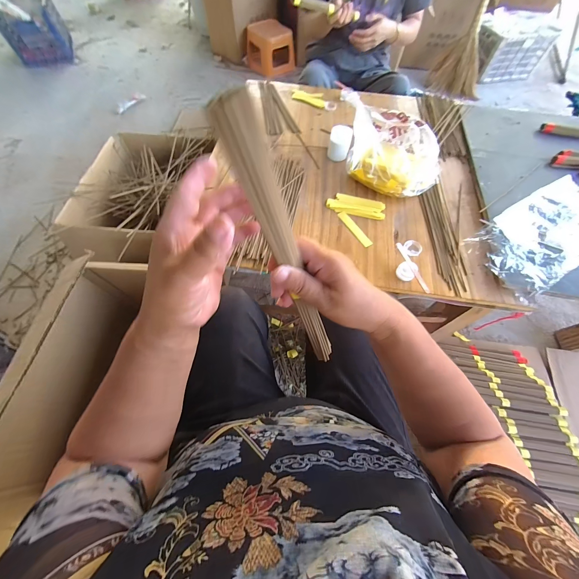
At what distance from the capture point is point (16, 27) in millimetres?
1549

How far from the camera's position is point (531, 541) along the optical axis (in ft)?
0.525

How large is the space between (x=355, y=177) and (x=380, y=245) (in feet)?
0.654

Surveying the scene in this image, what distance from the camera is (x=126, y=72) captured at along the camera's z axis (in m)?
1.713

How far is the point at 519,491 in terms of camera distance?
0.193m

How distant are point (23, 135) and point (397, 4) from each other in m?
1.901

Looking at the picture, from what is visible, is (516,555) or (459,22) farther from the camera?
(459,22)

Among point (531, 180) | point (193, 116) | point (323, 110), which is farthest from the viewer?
point (193, 116)

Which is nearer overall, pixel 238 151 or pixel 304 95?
pixel 238 151

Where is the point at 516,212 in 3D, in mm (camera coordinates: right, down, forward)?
(503, -171, 549)

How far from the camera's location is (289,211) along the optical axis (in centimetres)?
58.6

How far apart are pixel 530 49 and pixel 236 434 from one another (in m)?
2.778

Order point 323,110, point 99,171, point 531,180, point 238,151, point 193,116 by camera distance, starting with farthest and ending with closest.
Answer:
1. point 193,116
2. point 323,110
3. point 99,171
4. point 531,180
5. point 238,151

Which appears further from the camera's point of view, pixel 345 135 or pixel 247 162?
pixel 345 135

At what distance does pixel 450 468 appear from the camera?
236mm

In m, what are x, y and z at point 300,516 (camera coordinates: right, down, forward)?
(0.008, 0.156, 0.170)

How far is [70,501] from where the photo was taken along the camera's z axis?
0.602ft

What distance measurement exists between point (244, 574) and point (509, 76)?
9.167 feet

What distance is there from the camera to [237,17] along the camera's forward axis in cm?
161.0

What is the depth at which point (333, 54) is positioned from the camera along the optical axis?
1017 mm

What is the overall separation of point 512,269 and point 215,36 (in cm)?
229.0

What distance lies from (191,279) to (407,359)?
0.208 m

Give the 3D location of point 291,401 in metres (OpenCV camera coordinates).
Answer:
(0.003, 0.186, 0.413)
